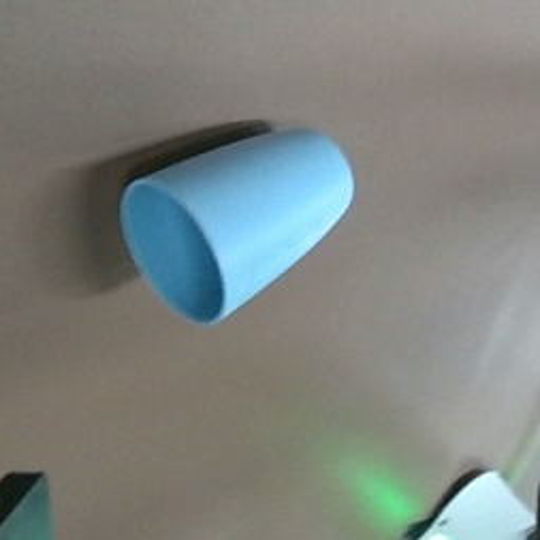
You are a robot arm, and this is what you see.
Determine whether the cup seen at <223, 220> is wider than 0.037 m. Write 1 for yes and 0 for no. 1
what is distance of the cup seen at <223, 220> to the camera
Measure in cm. Around 38 cm.
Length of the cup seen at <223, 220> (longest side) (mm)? Best guess, 125 mm.
